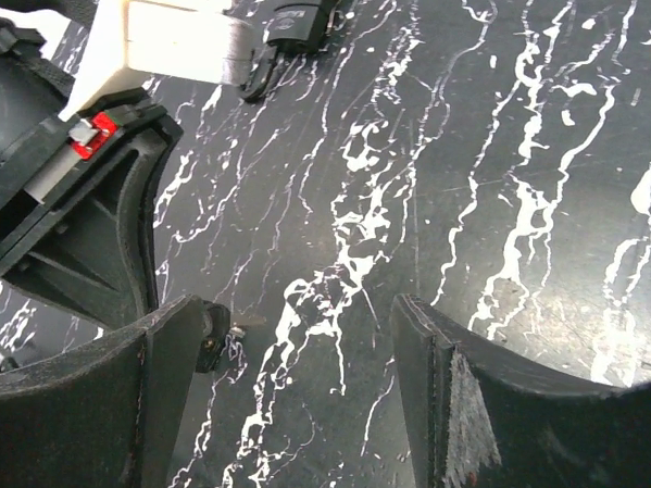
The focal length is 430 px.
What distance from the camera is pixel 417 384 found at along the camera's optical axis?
0.378 ft

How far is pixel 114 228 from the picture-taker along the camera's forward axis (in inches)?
7.79

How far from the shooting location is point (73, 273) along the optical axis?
20.0 cm

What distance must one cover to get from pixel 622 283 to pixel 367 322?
148 millimetres

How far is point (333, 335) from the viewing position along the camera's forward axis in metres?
0.299

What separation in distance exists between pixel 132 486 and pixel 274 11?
0.399m

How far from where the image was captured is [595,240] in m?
0.243

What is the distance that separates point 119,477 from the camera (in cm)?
8.2

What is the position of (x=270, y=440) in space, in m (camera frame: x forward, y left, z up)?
(0.298, 0.039, -0.139)

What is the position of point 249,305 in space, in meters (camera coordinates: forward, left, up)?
(0.339, 0.061, -0.049)

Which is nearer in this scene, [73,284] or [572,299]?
[73,284]

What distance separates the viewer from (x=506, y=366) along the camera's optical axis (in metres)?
0.081

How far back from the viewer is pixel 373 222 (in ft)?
1.019

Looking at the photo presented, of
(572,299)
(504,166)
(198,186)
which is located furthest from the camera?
(198,186)

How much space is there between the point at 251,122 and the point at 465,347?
0.347 m

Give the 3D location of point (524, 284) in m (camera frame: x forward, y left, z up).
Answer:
(0.253, -0.118, -0.024)

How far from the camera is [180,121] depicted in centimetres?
44.7

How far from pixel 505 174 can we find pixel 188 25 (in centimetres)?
20.9

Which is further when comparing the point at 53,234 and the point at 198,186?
the point at 198,186

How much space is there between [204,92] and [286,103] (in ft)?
0.364

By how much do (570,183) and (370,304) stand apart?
145 mm

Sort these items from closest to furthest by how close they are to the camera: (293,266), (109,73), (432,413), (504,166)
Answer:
(432,413) < (109,73) < (504,166) < (293,266)

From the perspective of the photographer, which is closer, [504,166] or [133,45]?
[133,45]
